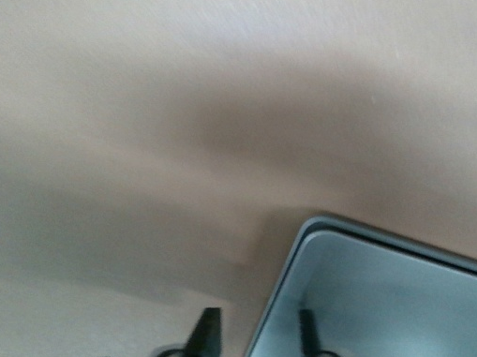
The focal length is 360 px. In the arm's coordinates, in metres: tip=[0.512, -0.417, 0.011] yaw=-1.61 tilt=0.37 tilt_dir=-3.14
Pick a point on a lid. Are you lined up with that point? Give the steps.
Lid: at (428, 337)
Where the gripper would land: (259, 310)
Error right in the image ≈ 0.084 m
Error up in the image ≈ -0.018 m
Image right, in the arm's axes = (cos(yaw), sin(yaw)) = (cos(-1.61), sin(-1.61)) = (-0.039, -0.999)
Image up, in the arm's axes = (-sin(yaw), cos(yaw)) = (0.999, -0.039)
Move = error right * image right + error up * image up = 0.084 * (-0.039, -0.999) + (-0.018) * (0.999, -0.039) = (-0.021, -0.083) m
Goal = tip + move = (0.512, -0.417) + (-0.021, -0.083) = (0.491, -0.500) m
Length of the move = sqrt((-0.021)^2 + (-0.083)^2) = 0.086 m
Lined up (within 0.02 m)? 0.086 >= 0.02, so no
